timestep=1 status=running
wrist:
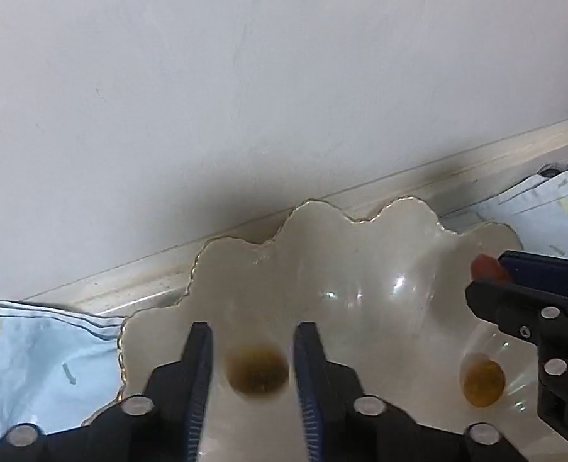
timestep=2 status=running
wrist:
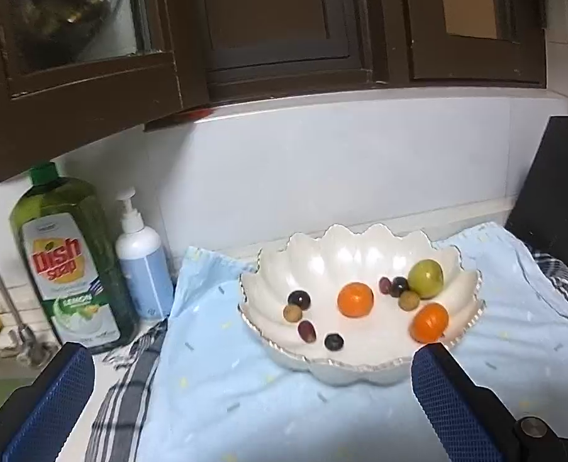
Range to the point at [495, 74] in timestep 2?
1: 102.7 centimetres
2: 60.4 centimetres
2

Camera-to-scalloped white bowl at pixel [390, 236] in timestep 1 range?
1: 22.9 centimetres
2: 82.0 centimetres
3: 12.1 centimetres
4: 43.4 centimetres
1

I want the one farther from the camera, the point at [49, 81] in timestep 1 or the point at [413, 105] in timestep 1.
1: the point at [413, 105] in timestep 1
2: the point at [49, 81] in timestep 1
1

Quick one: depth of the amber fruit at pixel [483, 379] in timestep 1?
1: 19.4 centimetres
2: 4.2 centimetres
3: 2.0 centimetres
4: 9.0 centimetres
1

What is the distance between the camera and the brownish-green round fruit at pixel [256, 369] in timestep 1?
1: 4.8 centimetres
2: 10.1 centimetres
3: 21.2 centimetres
3

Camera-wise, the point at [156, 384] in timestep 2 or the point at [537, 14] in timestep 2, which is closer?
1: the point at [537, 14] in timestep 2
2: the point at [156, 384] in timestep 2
2

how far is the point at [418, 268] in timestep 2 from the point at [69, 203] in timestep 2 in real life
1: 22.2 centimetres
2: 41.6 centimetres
2

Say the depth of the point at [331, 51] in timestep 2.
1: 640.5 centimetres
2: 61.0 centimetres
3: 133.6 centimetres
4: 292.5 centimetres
2

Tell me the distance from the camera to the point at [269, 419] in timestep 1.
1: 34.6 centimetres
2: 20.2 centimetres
2

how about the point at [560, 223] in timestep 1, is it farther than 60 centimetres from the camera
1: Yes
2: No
2

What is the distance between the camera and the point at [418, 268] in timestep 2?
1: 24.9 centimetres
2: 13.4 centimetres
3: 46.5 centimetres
3

